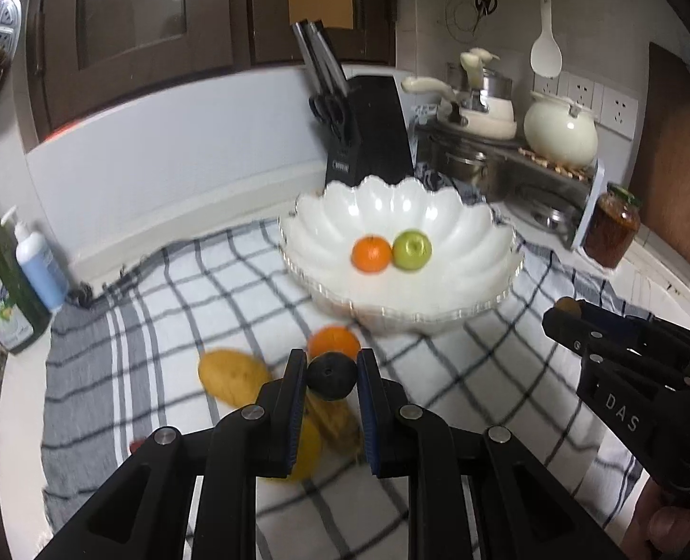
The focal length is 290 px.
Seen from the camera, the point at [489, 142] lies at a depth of 45.9 centimeters.
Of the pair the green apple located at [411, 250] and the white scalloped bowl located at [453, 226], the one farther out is the white scalloped bowl.
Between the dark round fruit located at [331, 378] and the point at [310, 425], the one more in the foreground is the dark round fruit located at [331, 378].
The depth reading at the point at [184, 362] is 26.0 centimeters.
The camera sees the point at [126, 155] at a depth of 32.5 centimeters.
